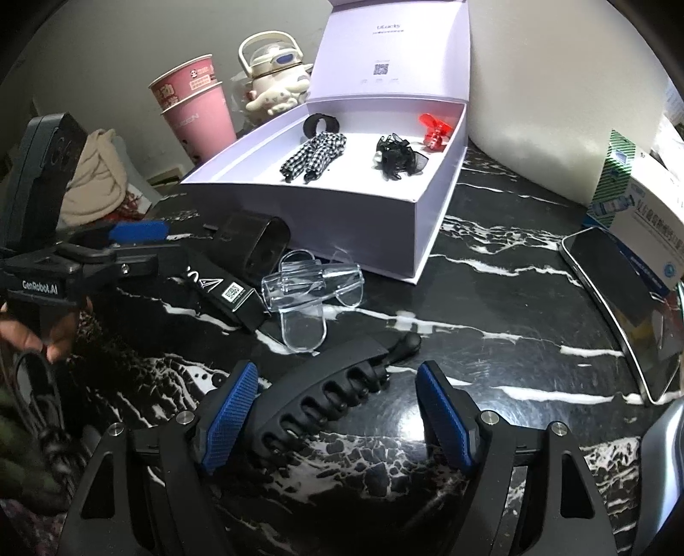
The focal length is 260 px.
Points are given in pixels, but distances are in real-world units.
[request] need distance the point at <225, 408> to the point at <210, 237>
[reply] 8.0 inches
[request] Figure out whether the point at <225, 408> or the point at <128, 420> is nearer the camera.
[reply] the point at <225, 408>
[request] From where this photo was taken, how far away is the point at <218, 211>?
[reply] 8.3 inches
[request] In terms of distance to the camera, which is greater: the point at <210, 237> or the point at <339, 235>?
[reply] the point at <210, 237>
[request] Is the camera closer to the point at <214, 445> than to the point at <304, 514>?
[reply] yes
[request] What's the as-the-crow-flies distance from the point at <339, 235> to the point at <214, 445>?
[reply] 5.1 inches
